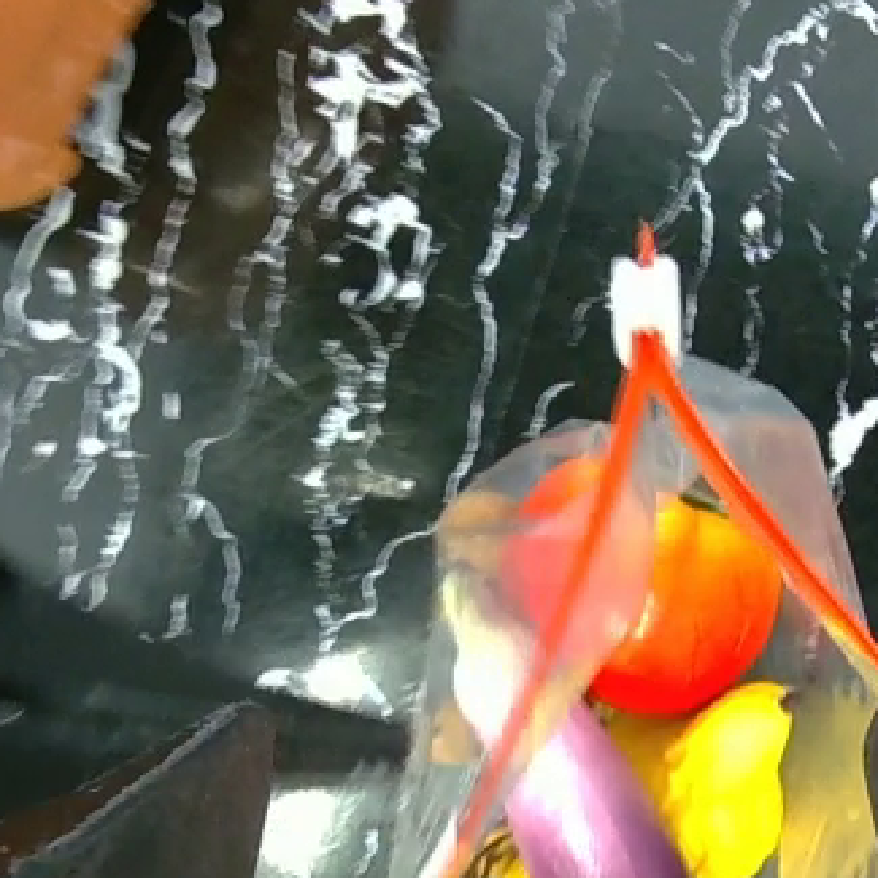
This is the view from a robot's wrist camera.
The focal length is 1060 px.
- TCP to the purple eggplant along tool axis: 2.1cm
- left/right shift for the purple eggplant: Right: 0.9cm
